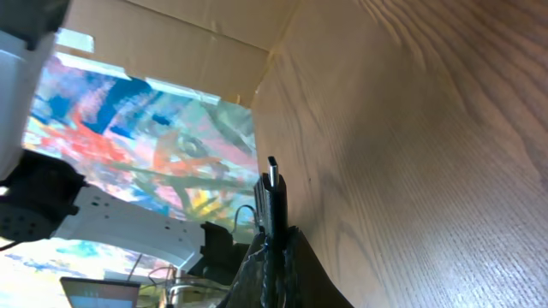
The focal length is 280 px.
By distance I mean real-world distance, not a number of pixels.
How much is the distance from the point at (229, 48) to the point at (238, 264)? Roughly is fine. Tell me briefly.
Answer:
Close to 59 cm.
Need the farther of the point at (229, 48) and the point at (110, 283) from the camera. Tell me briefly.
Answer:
the point at (110, 283)
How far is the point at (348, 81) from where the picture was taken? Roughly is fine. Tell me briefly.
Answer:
Its depth is about 44 cm.
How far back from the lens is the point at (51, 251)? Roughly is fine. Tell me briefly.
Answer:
Maybe 147 cm.
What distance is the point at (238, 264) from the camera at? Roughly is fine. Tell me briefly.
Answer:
48 cm or so.
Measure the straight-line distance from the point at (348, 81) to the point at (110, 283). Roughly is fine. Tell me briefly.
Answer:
It comes to 148 cm.
